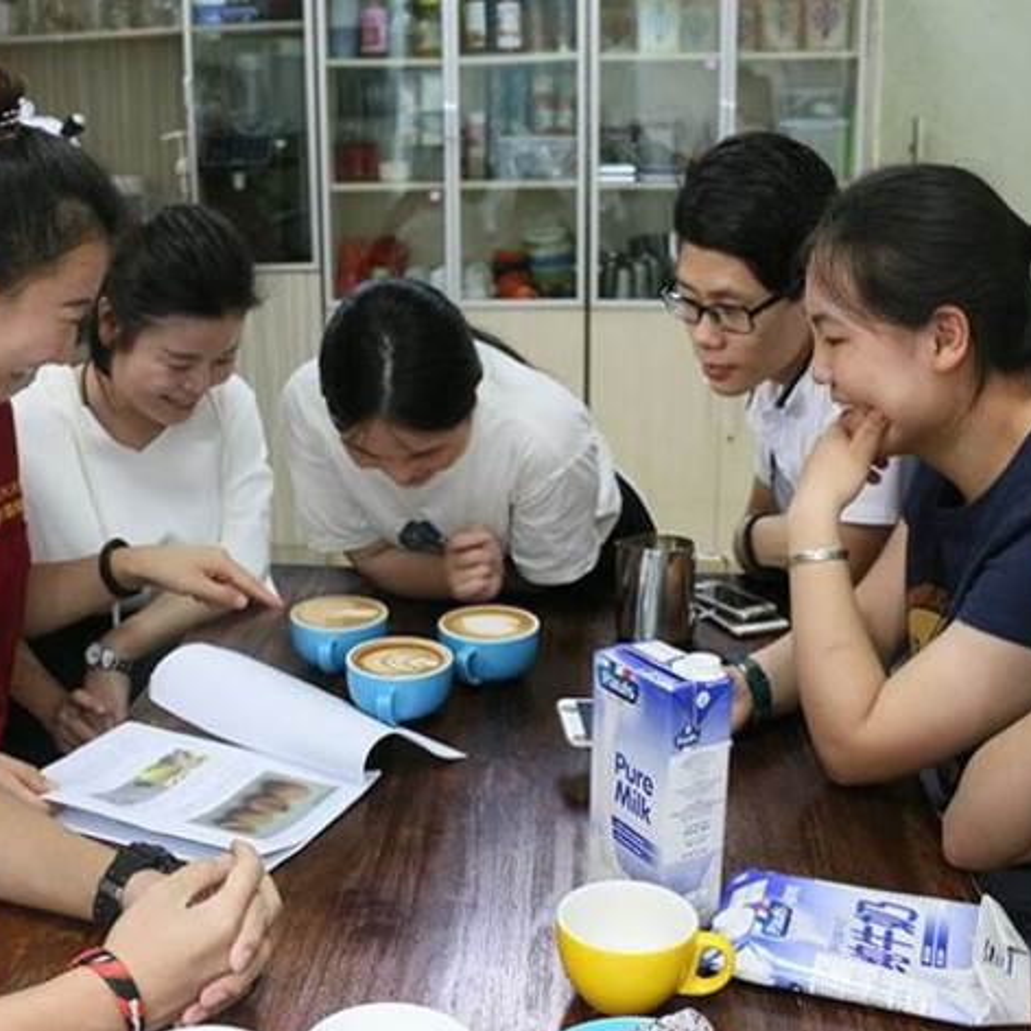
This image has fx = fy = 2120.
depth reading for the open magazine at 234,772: 189 cm
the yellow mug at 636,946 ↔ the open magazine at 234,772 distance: 47 cm
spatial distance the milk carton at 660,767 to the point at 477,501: 107 cm
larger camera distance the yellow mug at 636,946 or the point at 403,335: The point at 403,335
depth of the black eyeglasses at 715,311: 244 cm
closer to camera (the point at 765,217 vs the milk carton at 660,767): The milk carton at 660,767
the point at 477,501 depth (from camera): 262 cm
